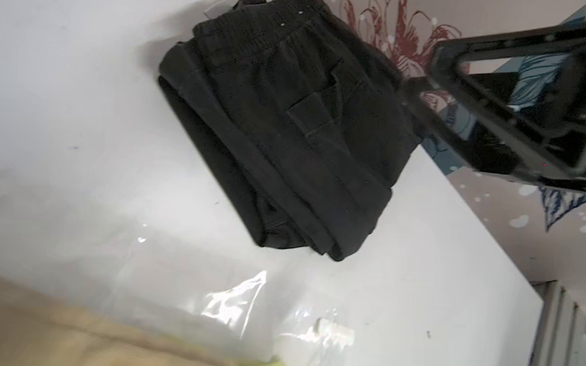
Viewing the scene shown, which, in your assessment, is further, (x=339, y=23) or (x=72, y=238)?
(x=339, y=23)

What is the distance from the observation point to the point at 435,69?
0.194m

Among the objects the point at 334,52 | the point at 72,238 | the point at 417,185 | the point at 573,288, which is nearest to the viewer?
the point at 72,238

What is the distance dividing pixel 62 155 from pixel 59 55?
95mm

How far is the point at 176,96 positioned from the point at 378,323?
0.963ft

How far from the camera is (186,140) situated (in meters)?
0.346

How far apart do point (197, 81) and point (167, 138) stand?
0.056 metres

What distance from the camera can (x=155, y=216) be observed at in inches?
11.69

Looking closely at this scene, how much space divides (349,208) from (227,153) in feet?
0.418

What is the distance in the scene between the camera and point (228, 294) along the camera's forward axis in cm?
30.3

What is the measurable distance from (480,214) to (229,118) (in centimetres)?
46.6

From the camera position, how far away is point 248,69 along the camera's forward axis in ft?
1.156

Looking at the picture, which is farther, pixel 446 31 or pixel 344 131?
pixel 446 31

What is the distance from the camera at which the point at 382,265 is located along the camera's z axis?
416 millimetres

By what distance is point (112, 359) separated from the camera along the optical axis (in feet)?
0.597

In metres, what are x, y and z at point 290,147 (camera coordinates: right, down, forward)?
(-0.005, -0.030, 0.349)

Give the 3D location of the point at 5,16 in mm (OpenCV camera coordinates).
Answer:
(-248, -134, 299)

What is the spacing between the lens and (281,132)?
0.352m

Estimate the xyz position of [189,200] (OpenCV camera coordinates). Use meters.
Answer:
(-0.094, 0.015, 0.321)

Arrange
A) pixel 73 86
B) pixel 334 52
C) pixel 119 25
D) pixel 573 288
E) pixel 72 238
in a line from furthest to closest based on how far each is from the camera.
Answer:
1. pixel 573 288
2. pixel 334 52
3. pixel 119 25
4. pixel 73 86
5. pixel 72 238

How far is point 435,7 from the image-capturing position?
1.729 feet

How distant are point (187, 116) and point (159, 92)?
37 millimetres

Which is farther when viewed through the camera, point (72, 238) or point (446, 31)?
point (446, 31)
